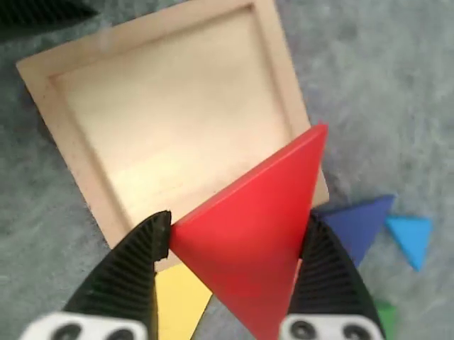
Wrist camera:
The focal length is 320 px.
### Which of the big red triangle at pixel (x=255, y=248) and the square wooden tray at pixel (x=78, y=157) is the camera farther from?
square wooden tray

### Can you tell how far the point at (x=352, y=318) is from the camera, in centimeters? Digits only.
8

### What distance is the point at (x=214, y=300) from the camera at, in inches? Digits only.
8

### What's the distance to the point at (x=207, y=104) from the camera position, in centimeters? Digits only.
17

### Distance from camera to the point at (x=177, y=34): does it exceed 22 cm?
No.

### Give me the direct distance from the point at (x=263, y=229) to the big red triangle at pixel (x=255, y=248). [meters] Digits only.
0.01

